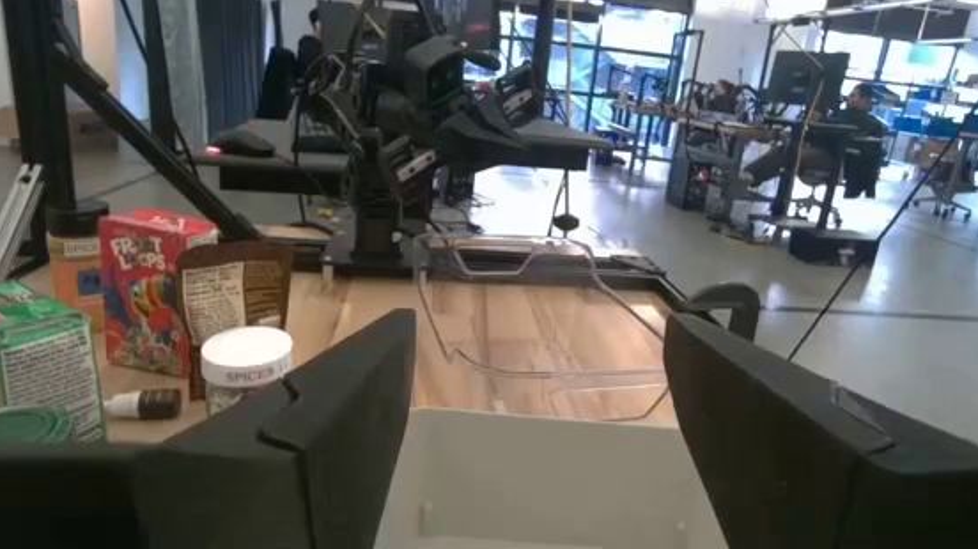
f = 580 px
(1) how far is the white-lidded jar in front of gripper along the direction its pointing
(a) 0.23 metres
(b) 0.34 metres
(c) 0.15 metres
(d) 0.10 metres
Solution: (c)
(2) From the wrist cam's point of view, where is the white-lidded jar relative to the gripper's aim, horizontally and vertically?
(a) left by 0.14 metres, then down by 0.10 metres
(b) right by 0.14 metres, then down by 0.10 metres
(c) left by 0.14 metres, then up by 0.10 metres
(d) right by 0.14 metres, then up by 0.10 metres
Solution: (a)
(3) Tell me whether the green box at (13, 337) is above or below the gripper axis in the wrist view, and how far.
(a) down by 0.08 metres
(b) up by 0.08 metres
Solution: (a)
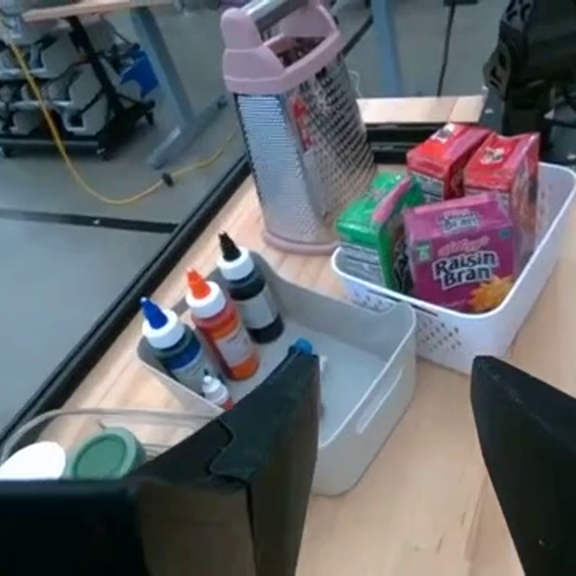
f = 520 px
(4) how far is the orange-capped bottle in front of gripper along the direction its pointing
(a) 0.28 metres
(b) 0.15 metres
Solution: (a)
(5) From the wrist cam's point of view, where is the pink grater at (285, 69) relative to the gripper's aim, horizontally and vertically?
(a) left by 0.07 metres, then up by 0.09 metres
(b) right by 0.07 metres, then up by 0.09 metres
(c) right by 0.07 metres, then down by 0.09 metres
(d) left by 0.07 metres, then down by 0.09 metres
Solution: (a)
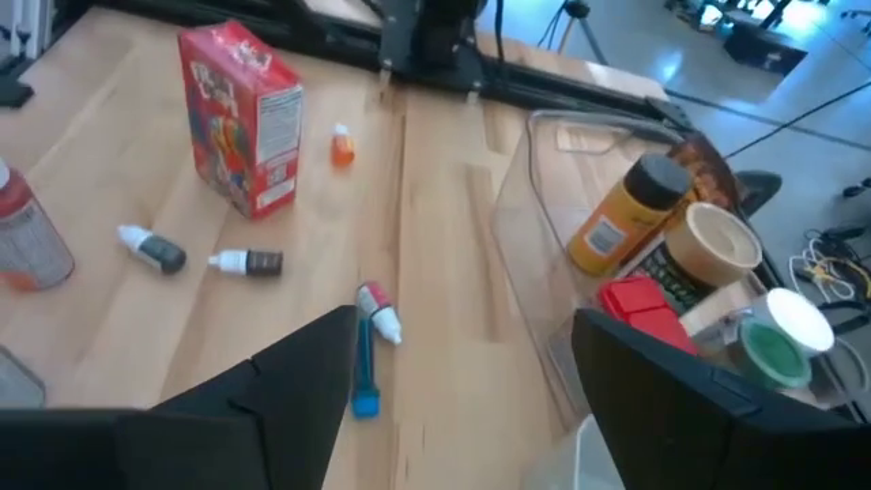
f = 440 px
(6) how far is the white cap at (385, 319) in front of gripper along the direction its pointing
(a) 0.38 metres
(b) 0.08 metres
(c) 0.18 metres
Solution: (c)
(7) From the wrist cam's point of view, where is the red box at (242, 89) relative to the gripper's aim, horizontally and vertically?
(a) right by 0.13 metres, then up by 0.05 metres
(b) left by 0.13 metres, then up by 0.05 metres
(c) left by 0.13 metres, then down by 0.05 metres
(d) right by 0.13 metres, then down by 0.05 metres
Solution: (b)
